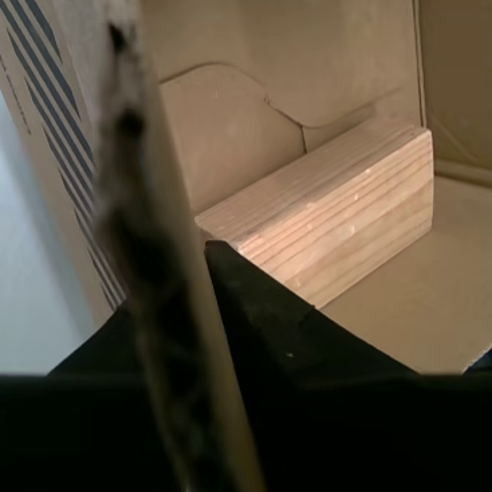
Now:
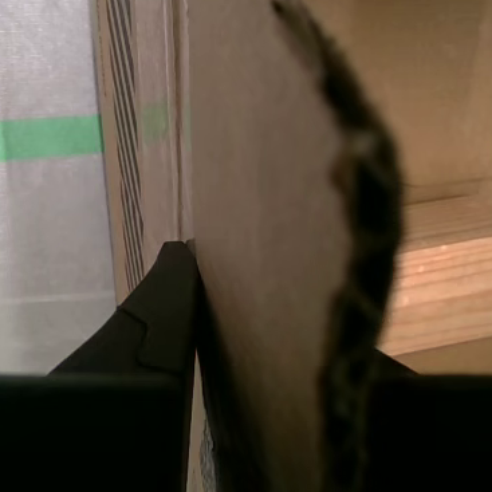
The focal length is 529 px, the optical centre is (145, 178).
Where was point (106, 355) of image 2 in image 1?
on the gripper
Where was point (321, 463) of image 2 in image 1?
on the gripper
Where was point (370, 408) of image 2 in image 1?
on the gripper
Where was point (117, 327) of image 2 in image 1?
on the gripper
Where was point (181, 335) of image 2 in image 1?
on the gripper
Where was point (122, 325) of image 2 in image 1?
on the gripper
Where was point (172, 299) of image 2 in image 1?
on the gripper
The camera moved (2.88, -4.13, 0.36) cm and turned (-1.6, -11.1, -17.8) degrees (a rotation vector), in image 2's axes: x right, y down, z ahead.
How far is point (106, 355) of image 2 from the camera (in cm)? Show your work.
Match in image 1: it moves with the camera, so can't triangulate
Depth by eye ~ 6.1 cm
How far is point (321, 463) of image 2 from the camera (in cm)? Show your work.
Match in image 1: it moves with the camera, so can't triangulate
Depth by eye ~ 4.9 cm
